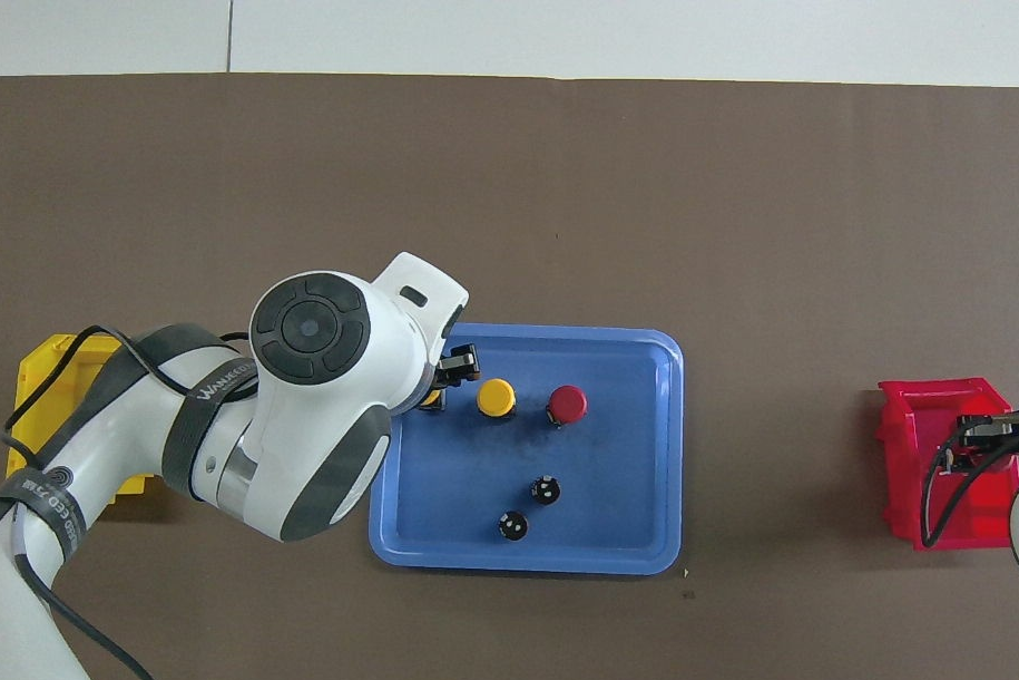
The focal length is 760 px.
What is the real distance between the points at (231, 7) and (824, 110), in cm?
71.6
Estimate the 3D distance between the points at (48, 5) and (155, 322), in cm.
42.2
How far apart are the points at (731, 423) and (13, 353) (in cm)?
81.2
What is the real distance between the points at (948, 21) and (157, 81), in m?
0.944
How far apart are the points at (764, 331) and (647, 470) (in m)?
0.209
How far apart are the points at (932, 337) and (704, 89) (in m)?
0.388
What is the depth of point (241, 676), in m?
0.818
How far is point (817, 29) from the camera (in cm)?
91.2
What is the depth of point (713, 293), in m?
0.876
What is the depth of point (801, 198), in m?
0.884
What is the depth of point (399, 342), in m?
0.489
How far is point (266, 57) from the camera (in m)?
0.907
